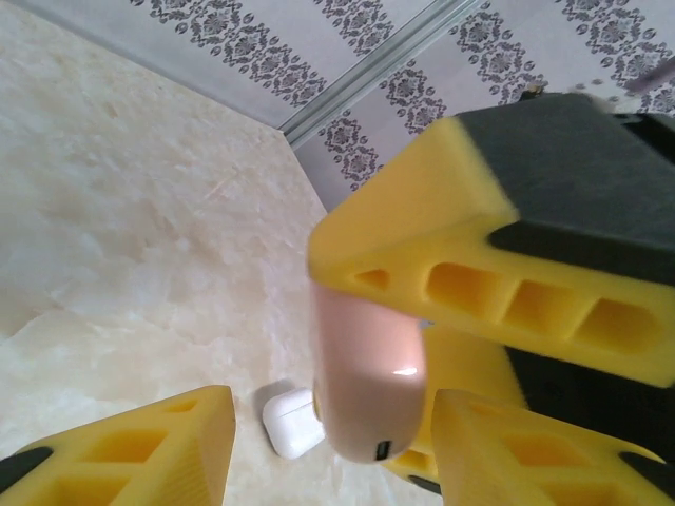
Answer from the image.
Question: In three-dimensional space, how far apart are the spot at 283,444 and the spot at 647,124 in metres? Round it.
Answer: 0.27 m.

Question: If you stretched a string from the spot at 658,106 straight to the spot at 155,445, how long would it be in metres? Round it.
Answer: 0.71 m.

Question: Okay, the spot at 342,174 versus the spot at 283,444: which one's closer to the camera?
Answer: The spot at 283,444.

